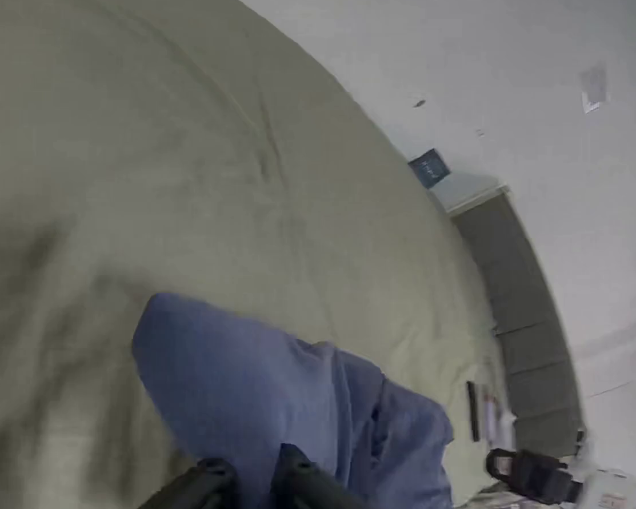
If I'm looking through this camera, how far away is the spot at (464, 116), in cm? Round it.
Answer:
118 centimeters
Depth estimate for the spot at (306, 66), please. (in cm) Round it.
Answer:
78 centimeters
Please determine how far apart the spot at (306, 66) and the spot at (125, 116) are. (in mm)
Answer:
680 millimeters
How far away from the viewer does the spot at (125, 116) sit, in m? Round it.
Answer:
0.23 meters
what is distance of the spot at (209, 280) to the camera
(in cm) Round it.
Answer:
23 centimeters
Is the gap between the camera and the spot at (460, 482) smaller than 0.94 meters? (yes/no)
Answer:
Yes
